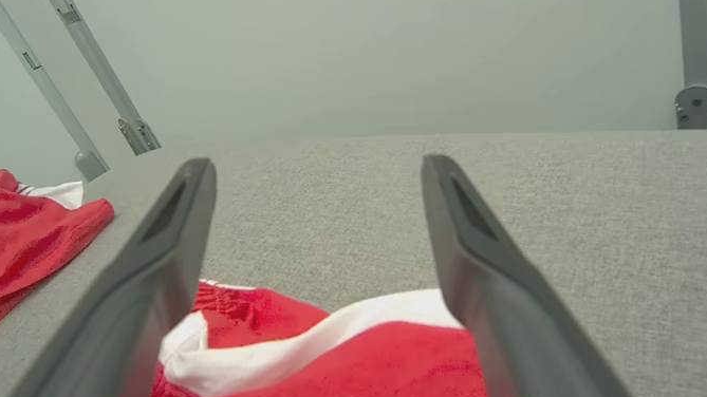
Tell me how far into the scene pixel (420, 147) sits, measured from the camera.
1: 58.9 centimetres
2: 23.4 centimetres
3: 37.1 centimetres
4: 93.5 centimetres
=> 3: 37.1 centimetres
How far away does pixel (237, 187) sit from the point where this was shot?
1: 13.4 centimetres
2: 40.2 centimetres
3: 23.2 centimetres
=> 2: 40.2 centimetres
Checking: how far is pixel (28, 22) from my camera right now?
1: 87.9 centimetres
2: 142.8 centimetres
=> 1: 87.9 centimetres
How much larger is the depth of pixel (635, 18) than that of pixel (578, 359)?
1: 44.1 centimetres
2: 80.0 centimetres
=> 1: 44.1 centimetres
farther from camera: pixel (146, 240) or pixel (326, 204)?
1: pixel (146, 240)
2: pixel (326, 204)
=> 2: pixel (326, 204)
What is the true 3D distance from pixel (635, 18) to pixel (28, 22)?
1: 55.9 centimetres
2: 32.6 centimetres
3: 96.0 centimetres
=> 3: 96.0 centimetres
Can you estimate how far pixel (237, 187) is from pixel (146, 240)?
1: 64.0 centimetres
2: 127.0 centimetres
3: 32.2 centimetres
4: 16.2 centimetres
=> 3: 32.2 centimetres
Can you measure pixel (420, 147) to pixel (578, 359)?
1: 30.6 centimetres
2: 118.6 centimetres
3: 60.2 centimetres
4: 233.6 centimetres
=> 1: 30.6 centimetres
